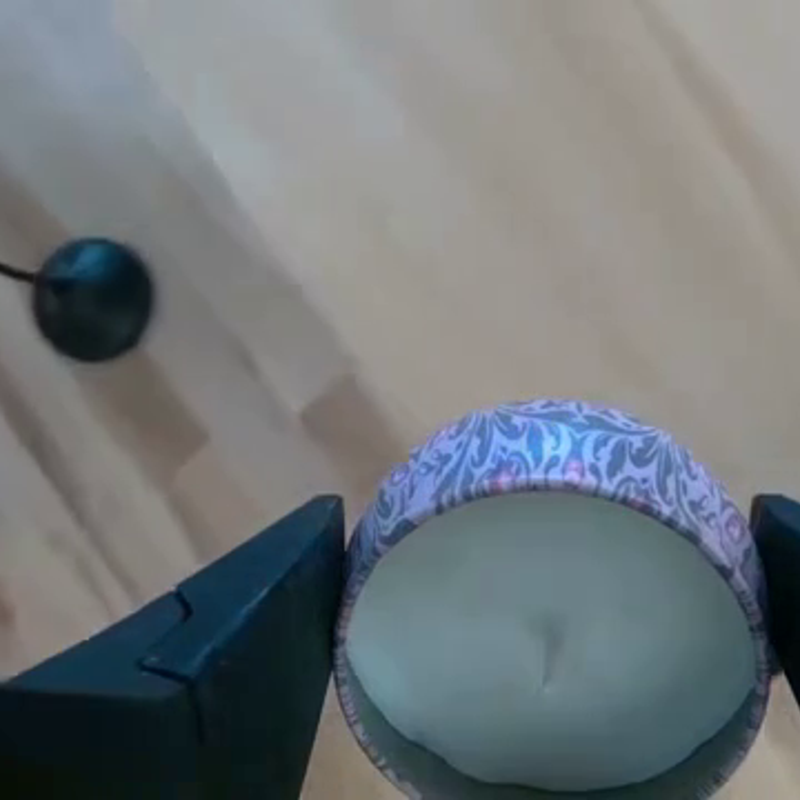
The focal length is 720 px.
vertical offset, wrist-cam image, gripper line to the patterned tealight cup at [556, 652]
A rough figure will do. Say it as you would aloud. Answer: Down by one centimetre.
